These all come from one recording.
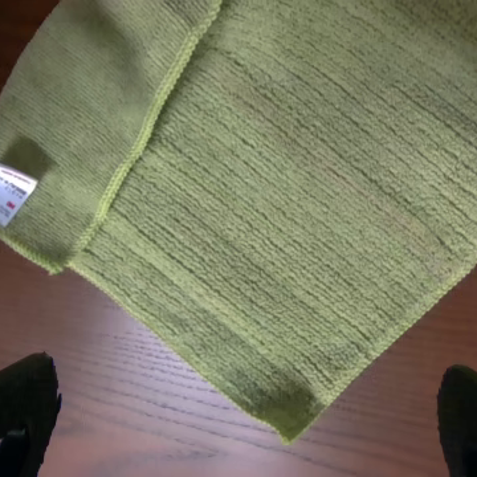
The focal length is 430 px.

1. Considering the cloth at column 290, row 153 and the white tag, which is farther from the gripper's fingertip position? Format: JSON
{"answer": "white tag"}
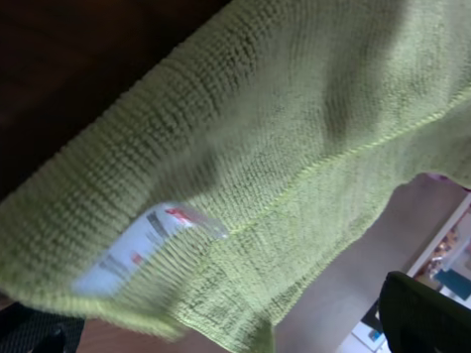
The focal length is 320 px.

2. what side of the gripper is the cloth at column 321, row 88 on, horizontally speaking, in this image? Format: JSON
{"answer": "right"}
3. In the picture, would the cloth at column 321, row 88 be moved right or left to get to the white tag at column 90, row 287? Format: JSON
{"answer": "left"}
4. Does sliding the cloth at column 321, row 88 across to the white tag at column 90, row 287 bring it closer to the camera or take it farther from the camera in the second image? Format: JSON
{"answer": "closer"}
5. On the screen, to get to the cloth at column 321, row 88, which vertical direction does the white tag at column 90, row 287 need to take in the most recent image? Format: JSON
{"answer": "up"}
